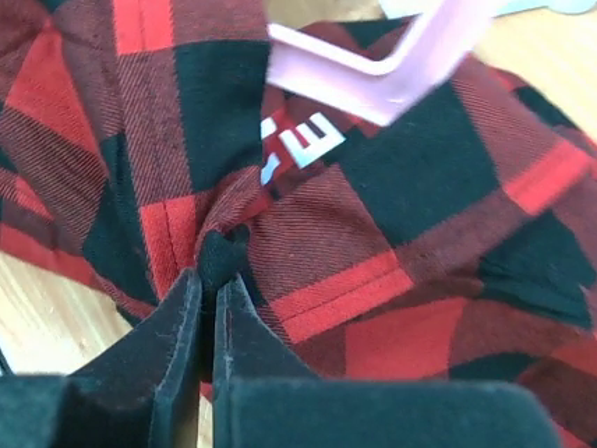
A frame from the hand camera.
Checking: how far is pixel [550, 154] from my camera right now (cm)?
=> The camera is 16.8 centimeters from pixel [550, 154].
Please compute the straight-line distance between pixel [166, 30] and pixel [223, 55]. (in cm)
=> Close to 1.7 centimeters.
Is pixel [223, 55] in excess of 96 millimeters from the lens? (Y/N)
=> Y.
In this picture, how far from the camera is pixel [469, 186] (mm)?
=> Pixel [469, 186] sits about 163 millimeters away.
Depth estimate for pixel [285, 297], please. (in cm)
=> 15.3 centimeters or so.
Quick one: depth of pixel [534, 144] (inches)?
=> About 6.6 inches.
